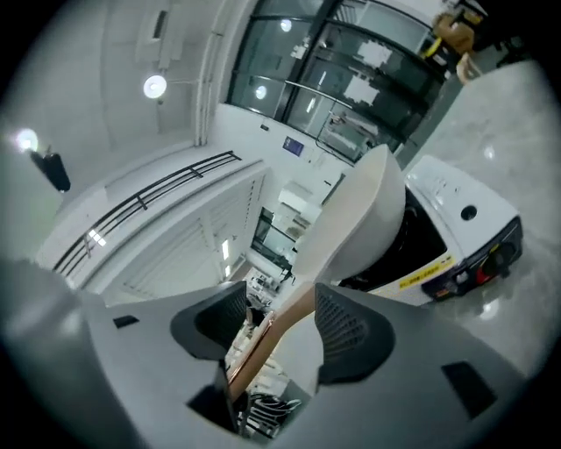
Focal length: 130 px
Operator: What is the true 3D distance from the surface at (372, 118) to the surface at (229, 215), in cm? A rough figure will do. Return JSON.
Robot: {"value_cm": 394}
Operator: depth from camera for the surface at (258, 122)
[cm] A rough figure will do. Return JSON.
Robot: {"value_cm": 266}
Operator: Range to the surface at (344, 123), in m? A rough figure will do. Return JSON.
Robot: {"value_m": 1.92}
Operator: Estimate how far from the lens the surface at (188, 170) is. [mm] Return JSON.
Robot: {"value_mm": 2524}
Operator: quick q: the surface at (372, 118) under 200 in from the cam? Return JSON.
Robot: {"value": true}
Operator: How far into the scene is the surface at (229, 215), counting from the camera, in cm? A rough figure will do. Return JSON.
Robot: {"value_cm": 345}
